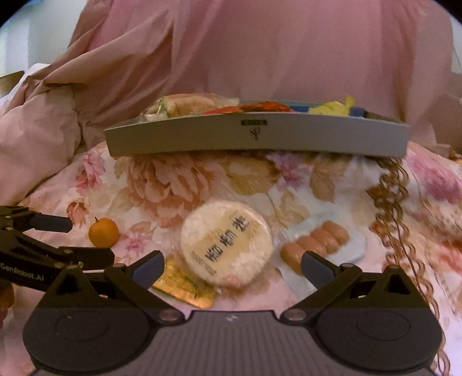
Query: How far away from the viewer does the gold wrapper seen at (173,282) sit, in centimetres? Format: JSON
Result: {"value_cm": 16.0}
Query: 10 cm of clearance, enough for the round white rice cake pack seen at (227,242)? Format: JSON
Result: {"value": true}
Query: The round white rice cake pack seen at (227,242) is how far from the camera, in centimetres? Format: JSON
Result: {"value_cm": 16.0}
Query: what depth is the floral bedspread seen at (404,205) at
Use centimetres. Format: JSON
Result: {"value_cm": 18.2}
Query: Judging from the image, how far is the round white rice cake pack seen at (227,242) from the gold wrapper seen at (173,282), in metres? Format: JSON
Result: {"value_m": 0.056}
